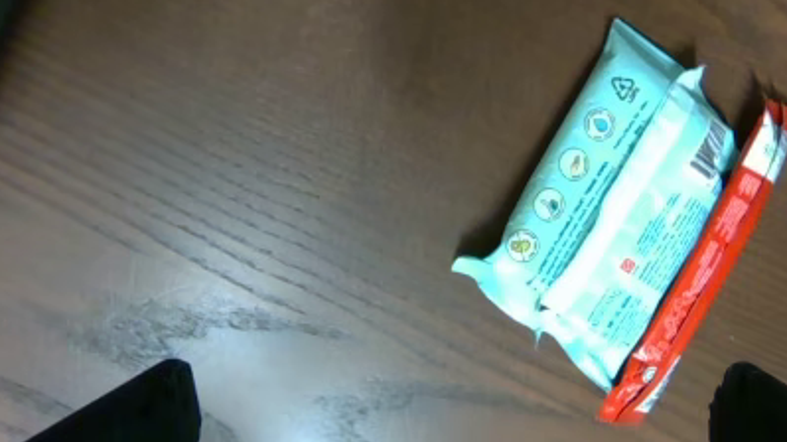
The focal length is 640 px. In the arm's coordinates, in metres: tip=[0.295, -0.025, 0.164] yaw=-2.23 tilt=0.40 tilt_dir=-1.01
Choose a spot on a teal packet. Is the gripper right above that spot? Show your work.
Teal packet: pixel (606, 225)
Spot straight below the gripper: (386, 216)
Offset right in the picture ≈ 0.085 m
Offset up in the picture ≈ 0.000 m
Picture right, in the arm's axes = (cos(yaw), sin(yaw)) = (cos(-2.23), sin(-2.23)) = (-0.612, -0.790)
Picture up, in the arm's axes = (-sin(yaw), cos(yaw)) = (0.790, -0.612)
Move = offset right · picture right + offset up · picture up = 0.085 · (-0.612, -0.790) + 0.000 · (0.790, -0.612) = (-0.052, -0.067) m
Target = tip + move = (0.295, -0.025) + (-0.052, -0.067) = (0.243, -0.092) m
Distance to move = √((-0.052)² + (-0.067)²) = 0.085 m
Lined up (within 0.02 m)? 0.085 ≥ 0.02, so no
